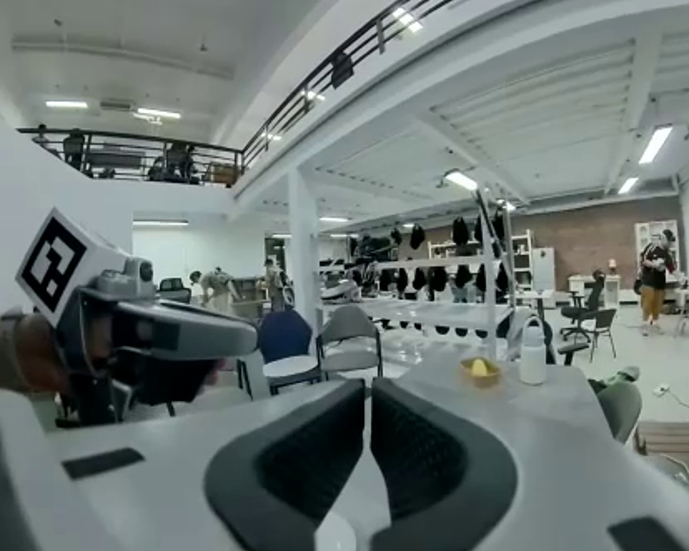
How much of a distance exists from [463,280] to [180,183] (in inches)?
192.24

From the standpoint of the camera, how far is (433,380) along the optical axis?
849 mm

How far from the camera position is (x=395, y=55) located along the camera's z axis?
144.2cm

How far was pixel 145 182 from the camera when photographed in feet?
11.984

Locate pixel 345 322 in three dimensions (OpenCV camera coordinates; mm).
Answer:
(4, 404, 2167)

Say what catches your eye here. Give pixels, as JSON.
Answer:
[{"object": "white disc", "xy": [332, 546]}]

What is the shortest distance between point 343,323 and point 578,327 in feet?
11.455

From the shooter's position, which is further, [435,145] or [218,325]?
[435,145]

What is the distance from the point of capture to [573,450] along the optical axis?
352 mm

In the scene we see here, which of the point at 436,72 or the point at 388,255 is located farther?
the point at 388,255

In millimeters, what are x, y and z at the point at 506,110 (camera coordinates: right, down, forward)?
(1606, -1653, 1905)

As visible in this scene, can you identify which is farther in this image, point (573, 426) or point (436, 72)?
point (436, 72)

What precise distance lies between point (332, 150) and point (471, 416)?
2652 mm

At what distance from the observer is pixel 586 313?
2514 mm

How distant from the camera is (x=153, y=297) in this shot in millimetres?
205

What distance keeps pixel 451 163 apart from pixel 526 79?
1920 mm

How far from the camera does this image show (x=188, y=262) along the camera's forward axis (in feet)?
14.925

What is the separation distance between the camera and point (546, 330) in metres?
1.105
